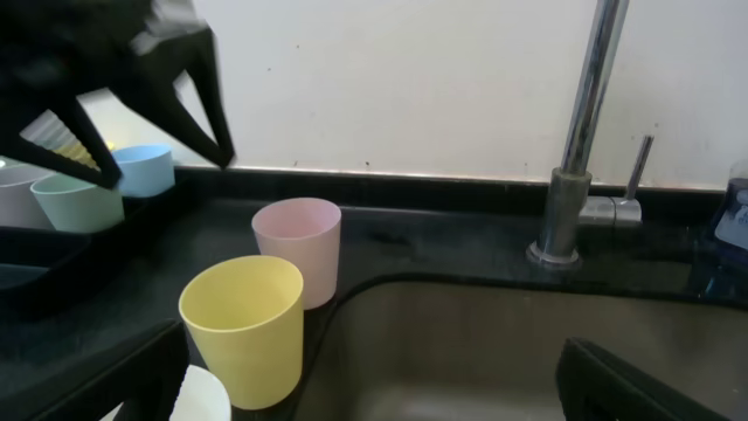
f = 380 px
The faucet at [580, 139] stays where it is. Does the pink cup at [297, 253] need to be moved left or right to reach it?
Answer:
right
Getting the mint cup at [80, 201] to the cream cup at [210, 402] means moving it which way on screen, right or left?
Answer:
right
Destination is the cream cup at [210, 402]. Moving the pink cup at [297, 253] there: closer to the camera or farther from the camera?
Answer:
closer
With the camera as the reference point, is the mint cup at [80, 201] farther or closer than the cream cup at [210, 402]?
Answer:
farther
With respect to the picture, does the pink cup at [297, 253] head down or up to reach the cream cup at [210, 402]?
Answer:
down
